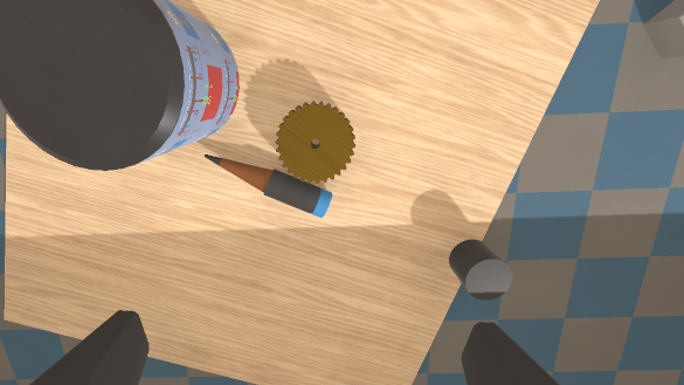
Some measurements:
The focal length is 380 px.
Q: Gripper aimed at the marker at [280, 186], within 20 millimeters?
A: no
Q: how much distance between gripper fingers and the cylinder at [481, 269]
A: roughly 179 millimeters
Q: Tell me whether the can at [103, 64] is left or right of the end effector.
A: left
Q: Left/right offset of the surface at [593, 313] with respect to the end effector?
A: 216 millimeters right
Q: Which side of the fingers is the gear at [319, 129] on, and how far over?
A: 4 millimeters right
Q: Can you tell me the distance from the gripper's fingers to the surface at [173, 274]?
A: roughly 213 millimeters
